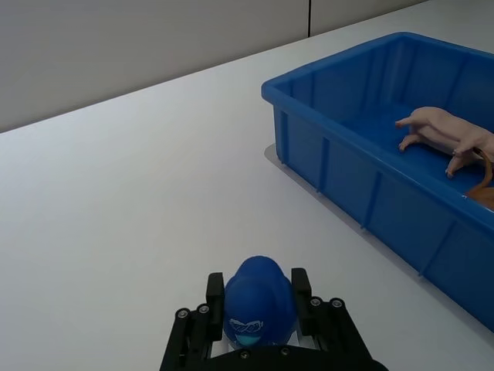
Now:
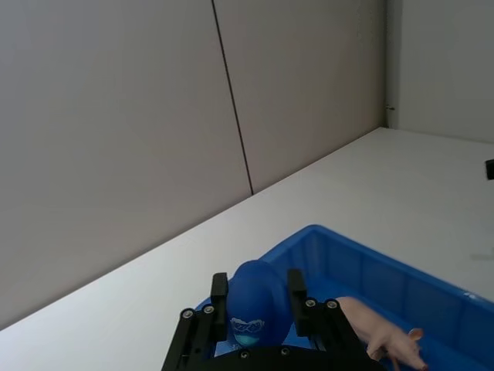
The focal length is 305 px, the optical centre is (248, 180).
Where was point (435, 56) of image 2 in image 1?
out of view
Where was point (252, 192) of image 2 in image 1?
[309, 34]
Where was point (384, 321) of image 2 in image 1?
[478, 128]
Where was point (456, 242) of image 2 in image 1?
out of view
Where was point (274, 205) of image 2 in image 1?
[335, 46]
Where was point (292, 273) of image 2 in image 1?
on the gripper
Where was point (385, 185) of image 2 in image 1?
[472, 38]
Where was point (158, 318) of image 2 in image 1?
[206, 120]
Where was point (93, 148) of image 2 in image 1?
out of view
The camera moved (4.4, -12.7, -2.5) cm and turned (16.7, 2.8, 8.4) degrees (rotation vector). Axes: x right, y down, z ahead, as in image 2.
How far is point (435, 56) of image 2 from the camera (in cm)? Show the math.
Same point in image 1: out of view, so can't triangulate
Estimated depth ≈ 62.3 cm
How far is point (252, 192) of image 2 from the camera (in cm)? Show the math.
Same point in image 1: (309, 34)
Lens distortion: small
Without the rotation = (309, 34) rotated by (-16.7, -2.8, -8.4) degrees = (275, 127)
Disparity in y = 127 − 192 = -65 px
Pixels from centre = 127 − 180 = -53 px
Depth = (focal length × move down − pixels from centre × move ahead) / disparity = (305 × (-12.7) − (-53) × (-2.5)) / (-65) = (-3873.5 − 132.5) / (-65) = -4006 / (-65) = 61.6 cm
